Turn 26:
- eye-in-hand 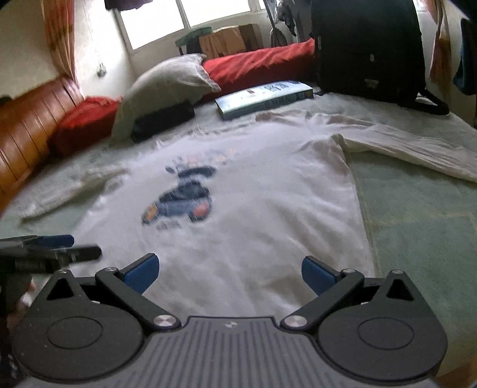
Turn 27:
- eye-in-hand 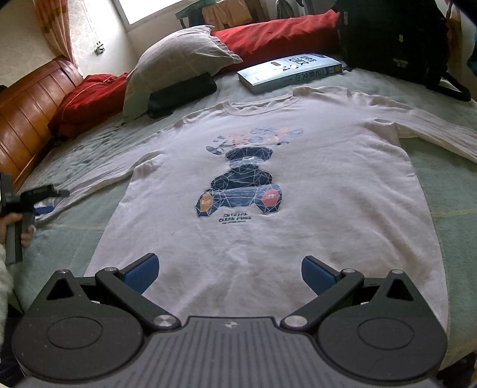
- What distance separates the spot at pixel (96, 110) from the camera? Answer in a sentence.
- That's 80.0 cm.
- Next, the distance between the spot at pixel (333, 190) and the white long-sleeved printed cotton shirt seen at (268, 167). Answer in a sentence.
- The distance is about 8.9 cm.
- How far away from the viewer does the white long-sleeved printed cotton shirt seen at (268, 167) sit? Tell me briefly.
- Close to 27.6 cm.
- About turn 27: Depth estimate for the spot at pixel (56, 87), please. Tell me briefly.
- Depth: 101.1 cm.
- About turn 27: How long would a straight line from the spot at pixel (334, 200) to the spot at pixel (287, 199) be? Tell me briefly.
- roughly 5.1 cm
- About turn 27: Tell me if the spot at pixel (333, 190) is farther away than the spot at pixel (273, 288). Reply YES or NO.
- YES
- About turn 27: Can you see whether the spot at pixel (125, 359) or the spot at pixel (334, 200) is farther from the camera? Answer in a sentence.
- The spot at pixel (334, 200) sits farther back.
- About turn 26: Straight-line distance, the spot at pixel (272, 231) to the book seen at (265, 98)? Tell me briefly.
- ~44.5 cm
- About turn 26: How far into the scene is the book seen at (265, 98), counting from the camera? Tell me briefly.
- 53.3 cm from the camera.
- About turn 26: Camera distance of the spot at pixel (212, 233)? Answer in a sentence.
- I'd estimate 23.1 cm.
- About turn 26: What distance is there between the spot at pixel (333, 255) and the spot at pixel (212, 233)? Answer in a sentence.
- The distance is about 12.3 cm.
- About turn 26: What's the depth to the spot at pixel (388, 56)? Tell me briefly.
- Somewhere near 36.7 cm.
